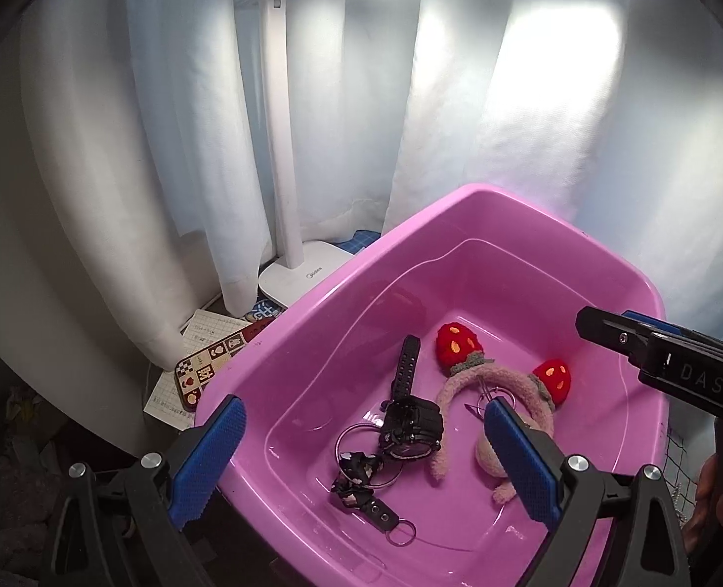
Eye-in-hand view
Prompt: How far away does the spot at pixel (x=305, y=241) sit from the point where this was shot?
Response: 47.7 centimeters.

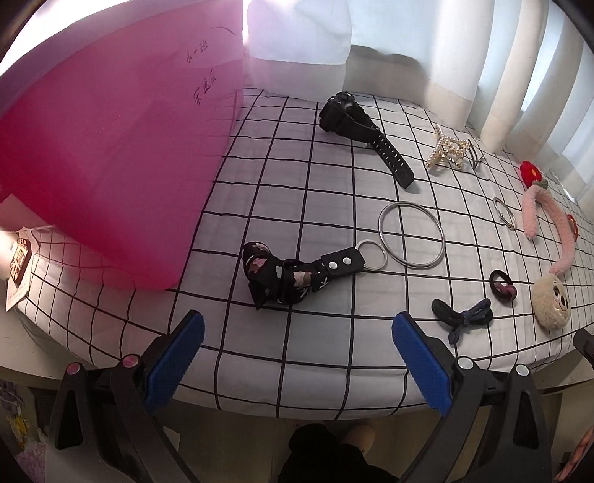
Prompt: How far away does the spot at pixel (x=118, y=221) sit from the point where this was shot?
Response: 9.0 centimeters.

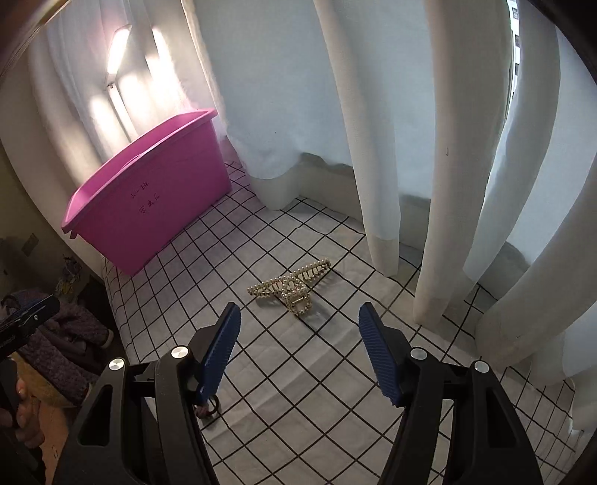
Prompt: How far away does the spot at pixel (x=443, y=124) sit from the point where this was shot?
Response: 9.3 centimeters.

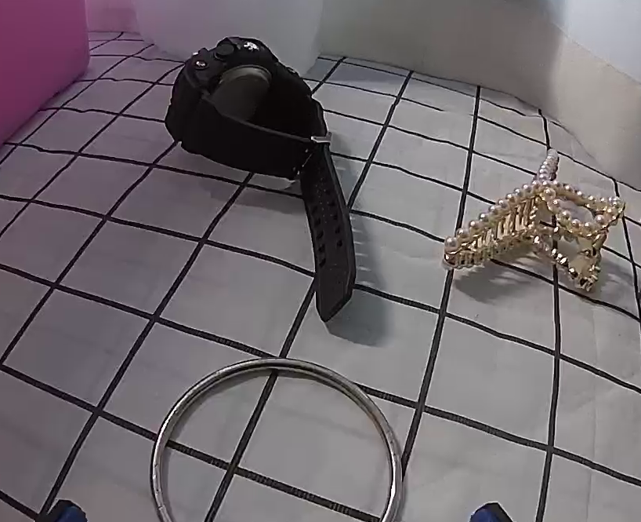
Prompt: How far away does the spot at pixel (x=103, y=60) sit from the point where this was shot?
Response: 30.5 centimeters.

